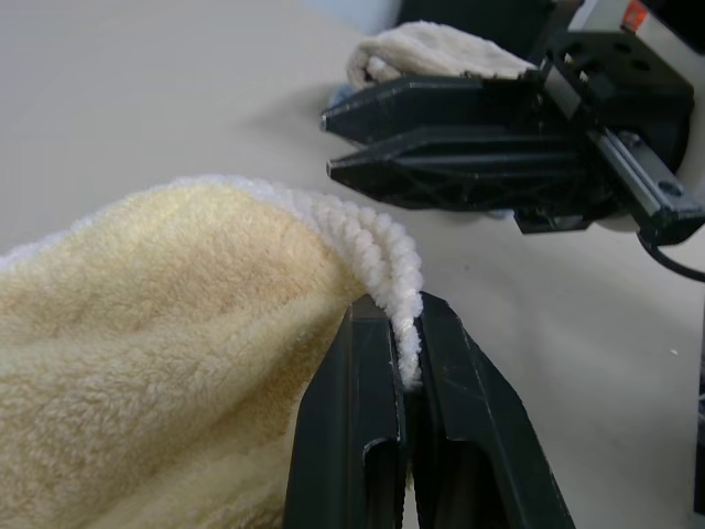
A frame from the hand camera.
- depth reading for point column 669, row 159: 12.9 centimeters
- estimated 3D distance, point column 486, row 436 to point column 689, row 335: 29.1 centimeters
- measured depth of point column 486, row 436: 5.9 centimeters
- camera-to-point column 496, row 375 distance: 6.7 centimeters
